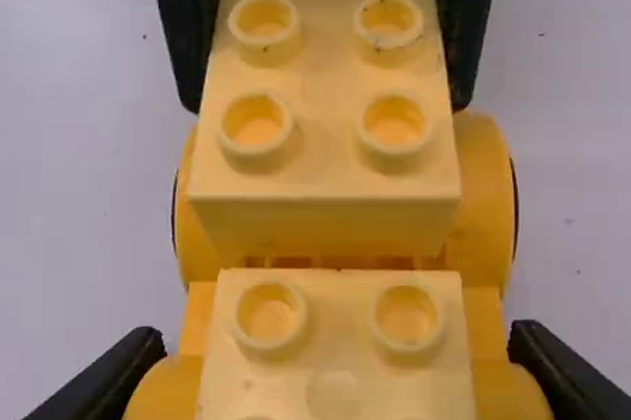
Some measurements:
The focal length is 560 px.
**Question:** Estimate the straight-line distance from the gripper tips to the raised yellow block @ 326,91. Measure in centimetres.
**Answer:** approximately 5.0 cm

